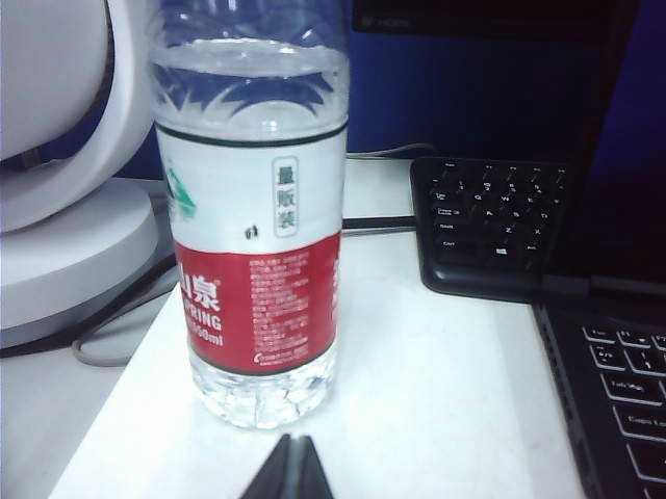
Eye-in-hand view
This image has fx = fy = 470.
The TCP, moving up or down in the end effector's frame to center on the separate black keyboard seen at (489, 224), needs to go 57 mm down.
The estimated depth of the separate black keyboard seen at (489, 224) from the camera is 313 mm.
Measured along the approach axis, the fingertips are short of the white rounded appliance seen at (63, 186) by 234 mm.
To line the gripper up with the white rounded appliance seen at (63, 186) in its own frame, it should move 180 mm to the left and 38 mm down.
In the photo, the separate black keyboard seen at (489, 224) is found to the right of the gripper.
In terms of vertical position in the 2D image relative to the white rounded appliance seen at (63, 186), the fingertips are further down.
